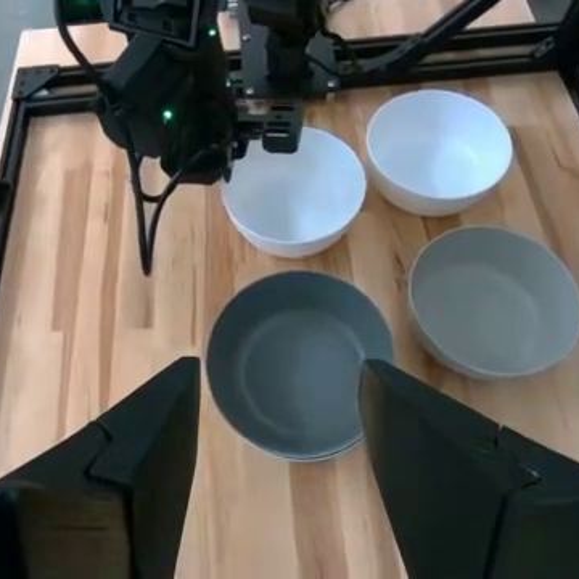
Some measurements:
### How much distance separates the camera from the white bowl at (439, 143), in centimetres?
63 centimetres

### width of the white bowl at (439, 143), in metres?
0.15 metres

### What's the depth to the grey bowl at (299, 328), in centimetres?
50 centimetres

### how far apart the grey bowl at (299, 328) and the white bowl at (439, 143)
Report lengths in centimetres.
32 centimetres

